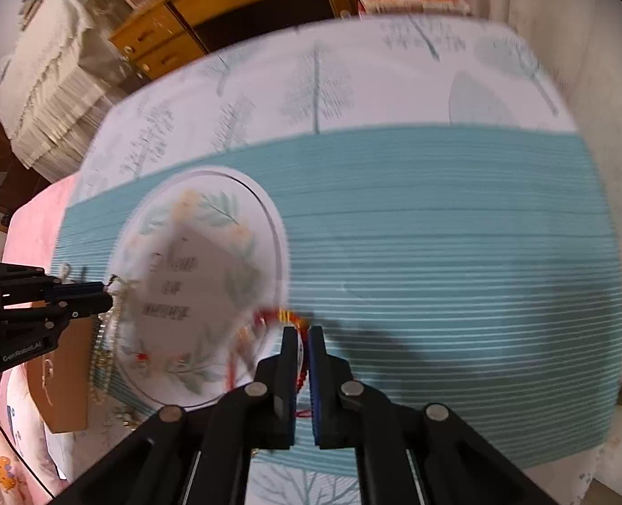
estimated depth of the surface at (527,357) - 11.1cm
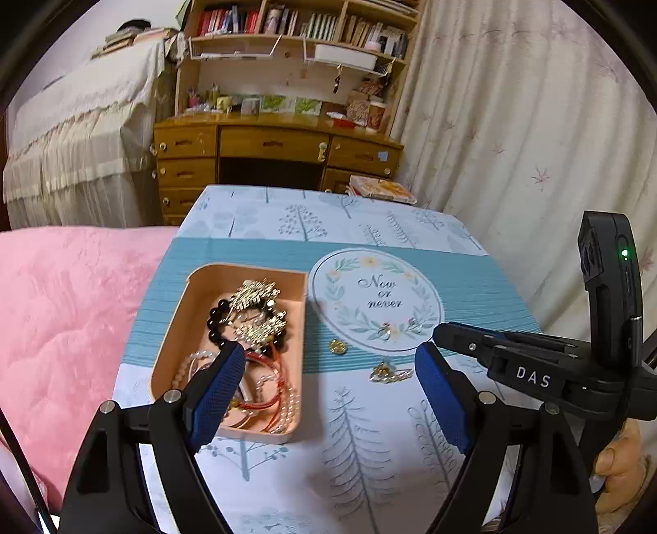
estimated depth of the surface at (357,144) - 102.2cm
